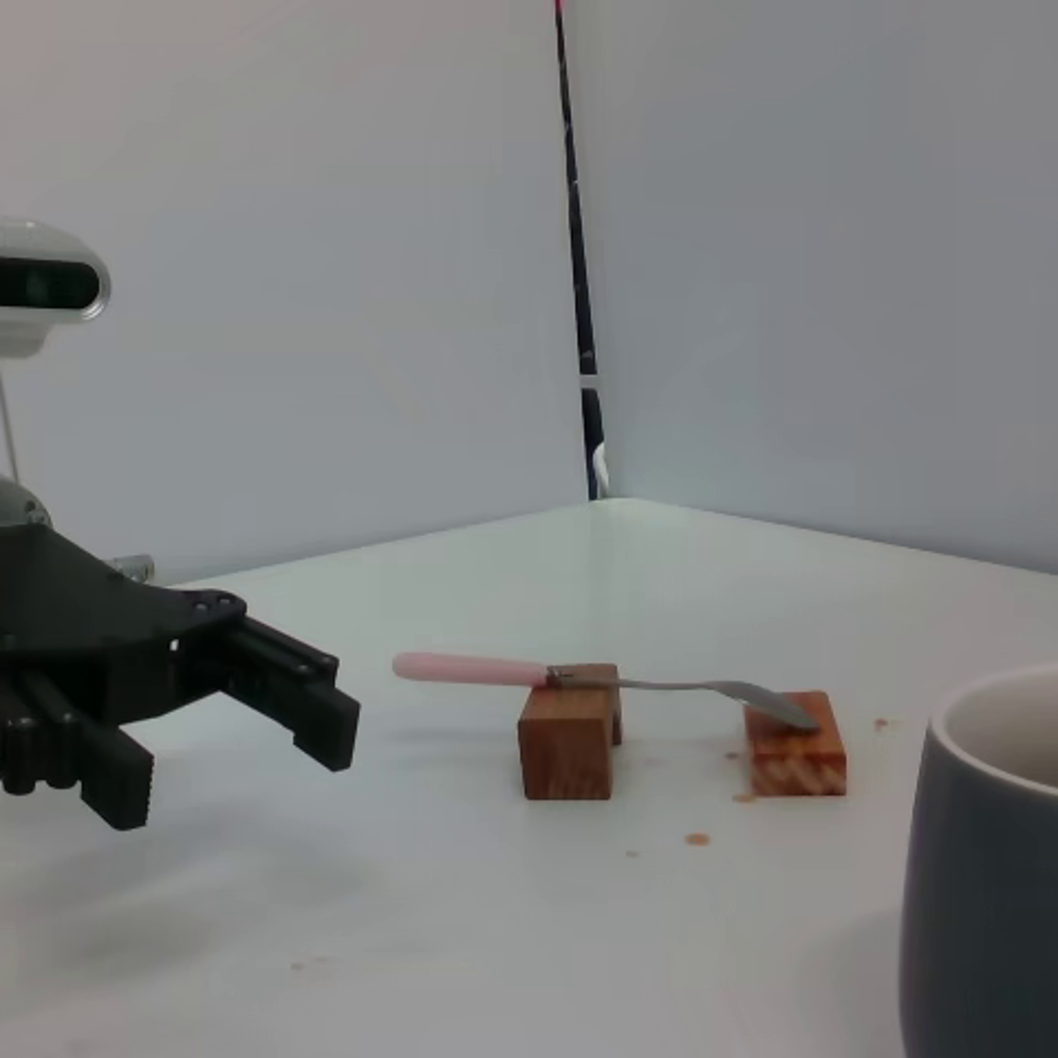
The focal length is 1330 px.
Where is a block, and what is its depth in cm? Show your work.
Position in the image: (794, 761)
Opposite edges: (750, 750), (840, 741)
Size in pixels = √((840 − 750)² + (750 − 741)²) = 90 px
Real size ≈ 2.9 cm
Distance from the camera = focal length × real size / size in pixels = 1330 × 2.9 / 90 = 42.9 cm
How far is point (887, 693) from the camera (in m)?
0.53
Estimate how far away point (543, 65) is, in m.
0.92
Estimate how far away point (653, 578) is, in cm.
75.2
